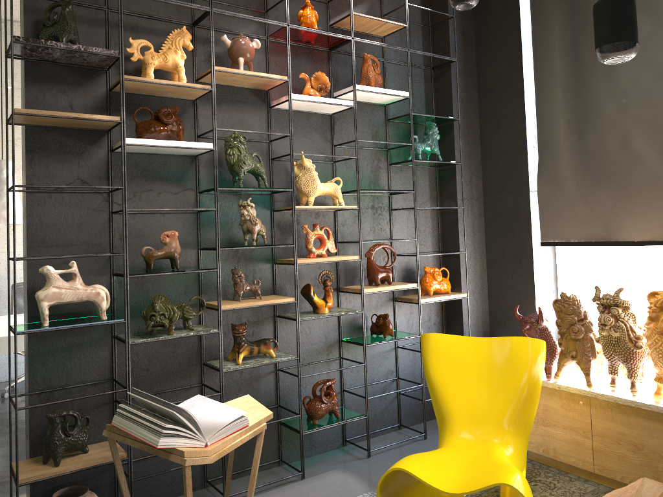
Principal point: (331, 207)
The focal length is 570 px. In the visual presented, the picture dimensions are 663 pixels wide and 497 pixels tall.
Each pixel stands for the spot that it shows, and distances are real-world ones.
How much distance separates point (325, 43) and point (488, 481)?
2815 millimetres

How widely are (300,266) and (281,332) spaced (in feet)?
1.47

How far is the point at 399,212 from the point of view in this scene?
4.30 metres

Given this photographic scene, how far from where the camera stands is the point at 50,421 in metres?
2.73

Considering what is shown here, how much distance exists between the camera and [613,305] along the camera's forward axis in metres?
3.05

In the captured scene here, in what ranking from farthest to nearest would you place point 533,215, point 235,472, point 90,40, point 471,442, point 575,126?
point 533,215
point 575,126
point 235,472
point 90,40
point 471,442

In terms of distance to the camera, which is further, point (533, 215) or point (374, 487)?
point (533, 215)

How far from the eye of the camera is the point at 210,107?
3.48 meters

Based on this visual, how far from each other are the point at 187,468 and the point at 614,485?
2.30m

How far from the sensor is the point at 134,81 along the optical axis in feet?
9.72

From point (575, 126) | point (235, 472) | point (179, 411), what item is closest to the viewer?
point (179, 411)

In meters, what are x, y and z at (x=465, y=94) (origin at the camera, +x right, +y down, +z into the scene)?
(1.06, -0.89, 4.53)

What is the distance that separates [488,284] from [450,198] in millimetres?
749

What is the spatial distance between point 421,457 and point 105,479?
5.50ft

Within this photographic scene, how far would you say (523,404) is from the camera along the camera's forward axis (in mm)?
2834

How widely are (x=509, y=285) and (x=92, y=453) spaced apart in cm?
303

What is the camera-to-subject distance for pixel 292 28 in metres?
3.54

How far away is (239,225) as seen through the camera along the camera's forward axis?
3.37 m

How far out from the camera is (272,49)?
3759 millimetres

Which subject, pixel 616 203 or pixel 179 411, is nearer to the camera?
pixel 179 411

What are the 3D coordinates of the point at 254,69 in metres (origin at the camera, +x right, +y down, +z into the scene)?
(-0.50, -0.88, 3.67)

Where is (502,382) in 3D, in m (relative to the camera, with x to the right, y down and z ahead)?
(0.86, 0.89, 2.88)

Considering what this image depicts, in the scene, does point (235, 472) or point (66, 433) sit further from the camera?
point (235, 472)
